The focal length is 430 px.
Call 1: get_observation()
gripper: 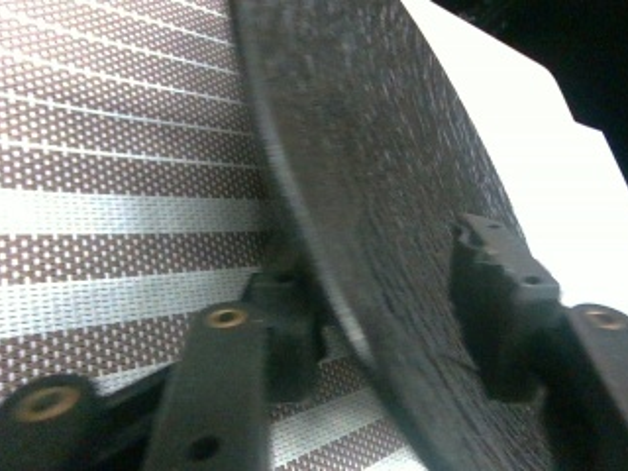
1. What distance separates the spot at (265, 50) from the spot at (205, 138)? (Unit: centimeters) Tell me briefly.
About 5.1 cm, straight-line.
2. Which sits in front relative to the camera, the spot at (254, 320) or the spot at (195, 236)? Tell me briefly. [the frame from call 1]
The spot at (254, 320) is closer to the camera.
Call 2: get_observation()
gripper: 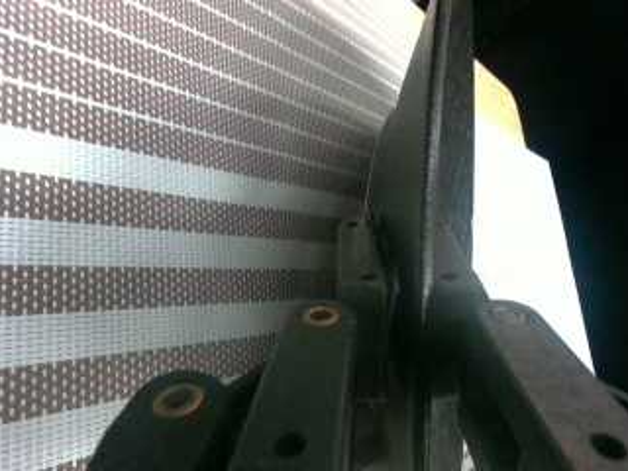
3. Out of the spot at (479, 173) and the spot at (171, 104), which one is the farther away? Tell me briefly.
The spot at (479, 173) is the more distant one.
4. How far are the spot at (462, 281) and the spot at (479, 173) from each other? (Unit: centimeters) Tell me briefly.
27.1 cm or so.
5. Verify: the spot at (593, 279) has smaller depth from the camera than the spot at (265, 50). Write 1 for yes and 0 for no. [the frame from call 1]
0
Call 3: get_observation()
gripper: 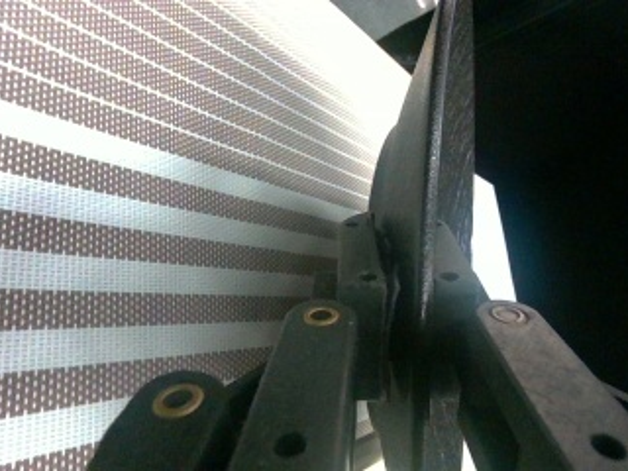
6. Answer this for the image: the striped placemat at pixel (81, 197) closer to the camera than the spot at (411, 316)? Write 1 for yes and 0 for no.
0
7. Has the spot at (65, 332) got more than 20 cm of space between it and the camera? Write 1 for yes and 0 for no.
0
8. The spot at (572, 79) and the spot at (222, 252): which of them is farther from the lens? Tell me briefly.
The spot at (572, 79) is more distant.
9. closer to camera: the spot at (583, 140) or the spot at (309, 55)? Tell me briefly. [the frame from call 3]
The spot at (309, 55).
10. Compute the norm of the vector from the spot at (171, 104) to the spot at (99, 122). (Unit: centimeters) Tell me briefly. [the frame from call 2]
Just about 2.5 cm.
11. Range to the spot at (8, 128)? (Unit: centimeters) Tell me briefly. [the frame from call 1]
10.8 cm or so.
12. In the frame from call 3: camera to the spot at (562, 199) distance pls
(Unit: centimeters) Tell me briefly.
Maybe 108.8 cm.
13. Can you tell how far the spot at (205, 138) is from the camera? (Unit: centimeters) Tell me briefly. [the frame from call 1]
The depth is 14.0 cm.
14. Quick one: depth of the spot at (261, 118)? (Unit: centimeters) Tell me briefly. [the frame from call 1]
The spot at (261, 118) sits about 8.8 cm away.
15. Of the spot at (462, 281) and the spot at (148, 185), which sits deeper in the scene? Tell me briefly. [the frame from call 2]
The spot at (148, 185) is further away.
